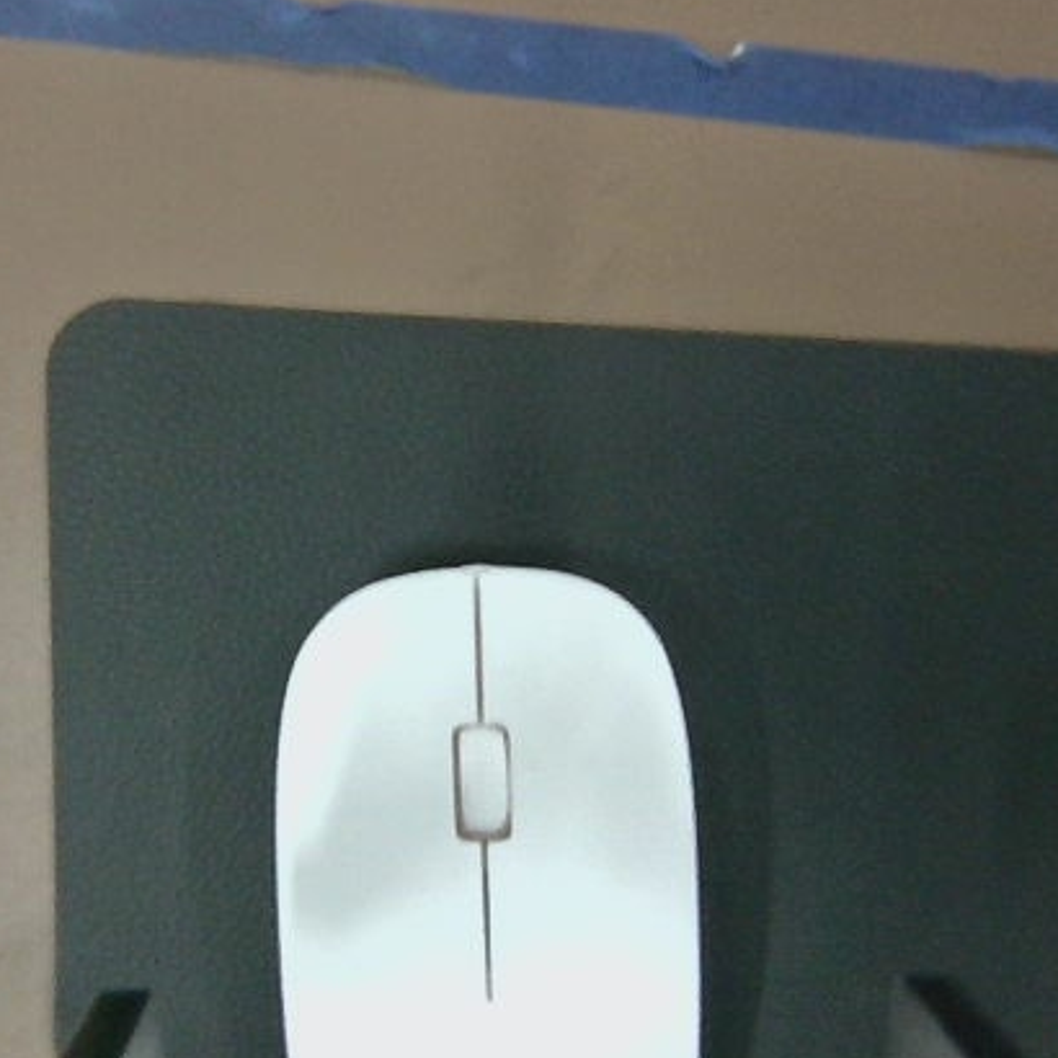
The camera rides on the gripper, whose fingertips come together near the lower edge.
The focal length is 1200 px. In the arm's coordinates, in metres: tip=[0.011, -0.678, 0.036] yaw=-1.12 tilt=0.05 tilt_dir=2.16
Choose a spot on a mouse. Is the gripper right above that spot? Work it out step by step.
Mouse: pixel (489, 865)
Where the gripper would land: (516, 997)
Error right in the picture ≈ -0.003 m
Error up in the picture ≈ 0.019 m
Picture right, in the arm's axes = (cos(yaw), sin(yaw)) = (cos(-1.12), sin(-1.12)) = (0.436, -0.900)
Picture up, in the arm's axes = (-sin(yaw), cos(yaw)) = (0.900, 0.436)
Move = error right · picture right + error up · picture up = -0.003 · (0.436, -0.900) + 0.019 · (0.900, 0.436) = (0.016, 0.011) m
Target = tip + move = (0.011, -0.678) + (0.016, 0.011) = (0.027, -0.667) m
Distance to move = √(0.016² + 0.011²) = 0.019 m
Lined up (within 0.02 m)? 0.019 < 0.02, so yes
